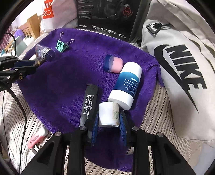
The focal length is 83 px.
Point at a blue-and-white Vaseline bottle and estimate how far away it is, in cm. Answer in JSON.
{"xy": [126, 85], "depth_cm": 11.2}
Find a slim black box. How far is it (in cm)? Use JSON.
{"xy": [89, 102], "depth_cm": 12.2}
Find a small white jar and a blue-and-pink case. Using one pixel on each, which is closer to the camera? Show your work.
Small white jar: at (107, 114), depth ~ 10.0 cm
Blue-and-pink case: at (113, 64), depth ~ 14.7 cm
Compare the depths: 10.0 < 14.7
Closer to the camera: small white jar
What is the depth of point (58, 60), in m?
0.16
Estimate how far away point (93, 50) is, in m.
0.18
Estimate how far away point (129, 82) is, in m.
0.11
